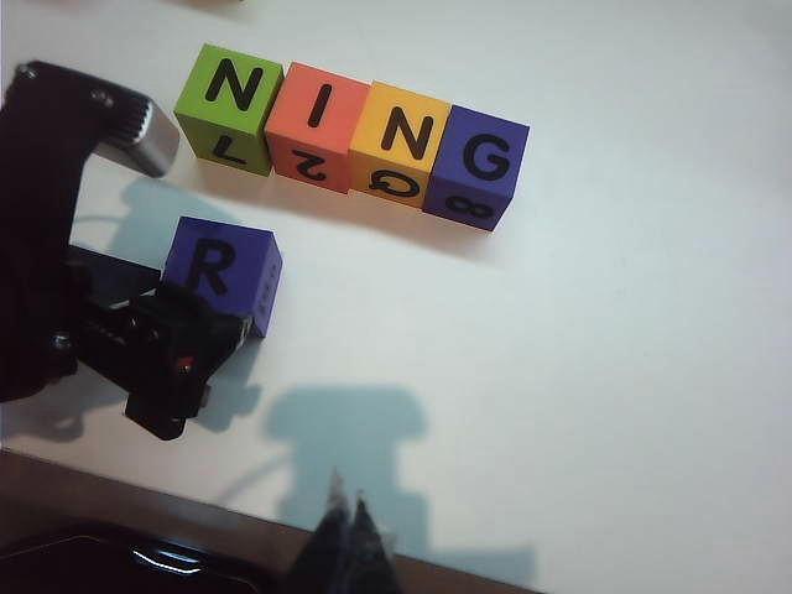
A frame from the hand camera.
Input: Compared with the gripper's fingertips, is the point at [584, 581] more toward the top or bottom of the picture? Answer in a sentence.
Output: The point at [584, 581] is nearer the bottom of the picture than the gripper's fingertips.
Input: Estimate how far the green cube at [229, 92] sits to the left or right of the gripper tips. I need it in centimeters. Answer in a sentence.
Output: The arm's lateral step to align the jaws with the green cube at [229, 92] is 10.0 centimeters left.
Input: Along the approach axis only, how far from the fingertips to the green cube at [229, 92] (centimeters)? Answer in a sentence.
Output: The axial distance from the jaws to the green cube at [229, 92] is 28.6 centimeters.
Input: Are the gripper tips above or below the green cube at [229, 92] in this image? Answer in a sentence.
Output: In the image, the gripper tips are below the green cube at [229, 92].
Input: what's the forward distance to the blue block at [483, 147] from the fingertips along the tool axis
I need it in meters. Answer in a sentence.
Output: The axial distance from the jaws to the blue block at [483, 147] is 0.278 meters.
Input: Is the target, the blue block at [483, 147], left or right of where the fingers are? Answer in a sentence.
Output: Aligning the TCP with the blue block at [483, 147] requires a shift to the right.
